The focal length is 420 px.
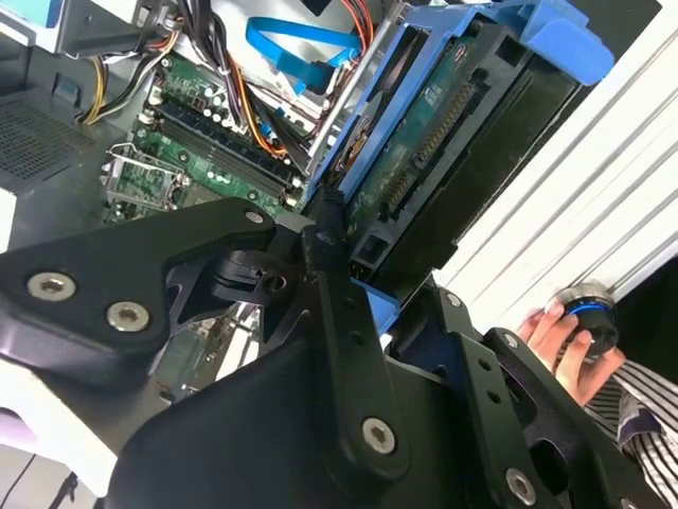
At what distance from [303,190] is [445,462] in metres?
0.348

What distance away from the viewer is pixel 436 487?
0.070 meters

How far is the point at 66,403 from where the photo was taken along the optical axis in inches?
2.48

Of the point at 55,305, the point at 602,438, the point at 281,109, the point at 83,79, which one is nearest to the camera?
the point at 55,305

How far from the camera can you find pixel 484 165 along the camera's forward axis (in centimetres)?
10.9

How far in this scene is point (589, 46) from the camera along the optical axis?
92 millimetres

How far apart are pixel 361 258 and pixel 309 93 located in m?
0.235

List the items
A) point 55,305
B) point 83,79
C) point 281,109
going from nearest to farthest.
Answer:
point 55,305, point 281,109, point 83,79

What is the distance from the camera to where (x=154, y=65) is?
1.185ft

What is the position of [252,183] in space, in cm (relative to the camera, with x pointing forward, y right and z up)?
(40.7, -8.2, 6.5)

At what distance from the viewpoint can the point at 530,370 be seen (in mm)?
111

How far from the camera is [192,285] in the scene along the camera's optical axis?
9.7 centimetres

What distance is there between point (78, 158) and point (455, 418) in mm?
368

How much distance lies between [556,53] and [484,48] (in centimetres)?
1.6

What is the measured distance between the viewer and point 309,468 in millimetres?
64

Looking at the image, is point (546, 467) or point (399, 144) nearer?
point (546, 467)

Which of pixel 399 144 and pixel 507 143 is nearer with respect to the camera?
pixel 507 143

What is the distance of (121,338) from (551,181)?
16.99 inches

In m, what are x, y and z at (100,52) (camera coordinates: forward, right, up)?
(0.259, -0.148, 0.124)

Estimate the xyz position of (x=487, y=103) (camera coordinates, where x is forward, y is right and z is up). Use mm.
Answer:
(103, 37, 36)

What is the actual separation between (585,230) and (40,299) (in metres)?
0.480

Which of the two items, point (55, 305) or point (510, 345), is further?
point (510, 345)

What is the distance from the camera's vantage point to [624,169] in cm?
39.8
